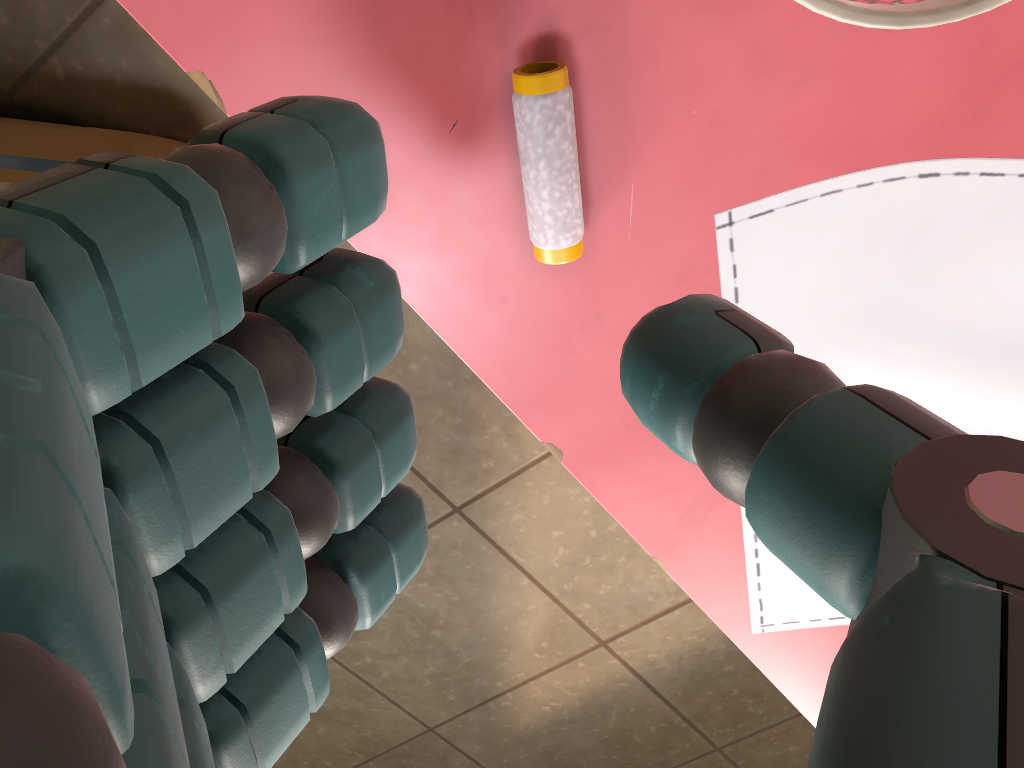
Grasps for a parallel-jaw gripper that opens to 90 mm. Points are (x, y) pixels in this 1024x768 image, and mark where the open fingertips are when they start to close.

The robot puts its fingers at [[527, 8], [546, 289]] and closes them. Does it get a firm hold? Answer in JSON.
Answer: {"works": true}

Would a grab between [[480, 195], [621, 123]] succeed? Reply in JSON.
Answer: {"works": true}

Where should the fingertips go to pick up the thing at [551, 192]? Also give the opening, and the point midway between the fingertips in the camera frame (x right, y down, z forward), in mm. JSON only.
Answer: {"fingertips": [[484, 170], [614, 152]], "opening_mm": 40, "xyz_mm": [11, -68, 262]}

